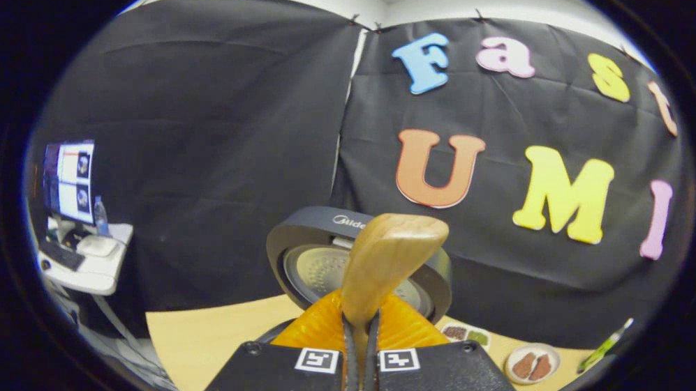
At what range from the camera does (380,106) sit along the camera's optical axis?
0.85 metres

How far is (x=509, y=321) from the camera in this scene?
49.6cm

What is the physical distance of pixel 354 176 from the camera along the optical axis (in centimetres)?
89.2

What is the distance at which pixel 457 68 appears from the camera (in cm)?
64.5

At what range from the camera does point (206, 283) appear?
3.167 ft

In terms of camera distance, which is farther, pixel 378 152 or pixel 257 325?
pixel 378 152

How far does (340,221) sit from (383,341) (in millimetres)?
131

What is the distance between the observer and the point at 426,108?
73.7 centimetres

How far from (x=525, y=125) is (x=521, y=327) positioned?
2.659 feet

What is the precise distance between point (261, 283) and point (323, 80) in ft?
4.34

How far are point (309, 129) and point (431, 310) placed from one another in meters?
0.95

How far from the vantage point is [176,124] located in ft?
2.42

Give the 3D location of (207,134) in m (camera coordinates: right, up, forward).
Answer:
(-0.663, 0.327, 0.862)

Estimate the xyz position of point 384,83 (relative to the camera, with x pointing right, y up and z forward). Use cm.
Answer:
(14.8, 53.9, 82.7)

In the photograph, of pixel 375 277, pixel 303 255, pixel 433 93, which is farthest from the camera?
pixel 433 93

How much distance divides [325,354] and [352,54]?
4.314ft

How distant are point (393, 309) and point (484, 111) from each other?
798 millimetres

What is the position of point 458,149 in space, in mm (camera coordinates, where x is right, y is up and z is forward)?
(375, 181, 681)

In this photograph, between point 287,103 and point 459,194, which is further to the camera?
point 287,103

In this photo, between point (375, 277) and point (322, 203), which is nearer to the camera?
point (375, 277)

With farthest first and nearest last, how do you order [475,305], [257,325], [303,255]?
1. [475,305]
2. [257,325]
3. [303,255]

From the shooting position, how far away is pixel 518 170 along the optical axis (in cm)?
56.6

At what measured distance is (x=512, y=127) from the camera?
570 mm
